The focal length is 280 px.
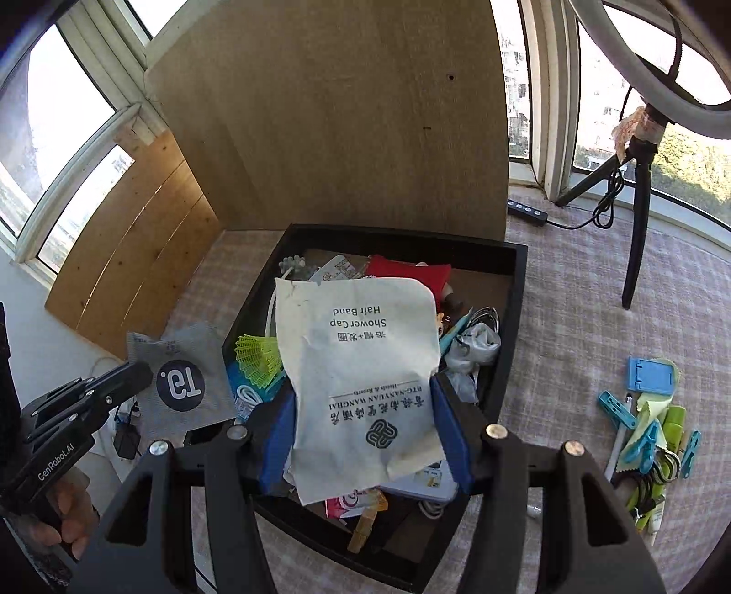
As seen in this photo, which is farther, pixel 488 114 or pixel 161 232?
pixel 161 232

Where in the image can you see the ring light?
[648, 54]

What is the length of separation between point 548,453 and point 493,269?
0.26m

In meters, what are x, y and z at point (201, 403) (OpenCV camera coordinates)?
(-0.106, 0.063, 0.150)

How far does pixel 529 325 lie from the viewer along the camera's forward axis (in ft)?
0.86

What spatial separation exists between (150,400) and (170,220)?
484 mm

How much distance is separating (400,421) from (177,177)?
62.6 cm

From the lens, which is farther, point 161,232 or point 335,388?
point 161,232

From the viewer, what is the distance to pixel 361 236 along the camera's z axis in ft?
1.13

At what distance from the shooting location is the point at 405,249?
1.076 feet

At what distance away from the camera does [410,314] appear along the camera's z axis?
0.13m

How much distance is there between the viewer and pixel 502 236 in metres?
0.30

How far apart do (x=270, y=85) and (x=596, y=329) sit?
0.48 m

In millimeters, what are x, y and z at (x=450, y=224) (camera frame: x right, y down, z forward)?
(102, -97, 320)

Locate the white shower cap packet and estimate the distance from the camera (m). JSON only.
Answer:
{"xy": [360, 383], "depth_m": 0.106}

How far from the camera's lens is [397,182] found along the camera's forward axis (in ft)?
1.01

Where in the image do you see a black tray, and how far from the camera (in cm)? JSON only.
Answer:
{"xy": [513, 292], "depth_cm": 23.8}

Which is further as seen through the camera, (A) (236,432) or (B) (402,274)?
(B) (402,274)

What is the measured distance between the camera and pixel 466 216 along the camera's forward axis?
30.2cm

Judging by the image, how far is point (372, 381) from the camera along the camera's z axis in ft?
0.35
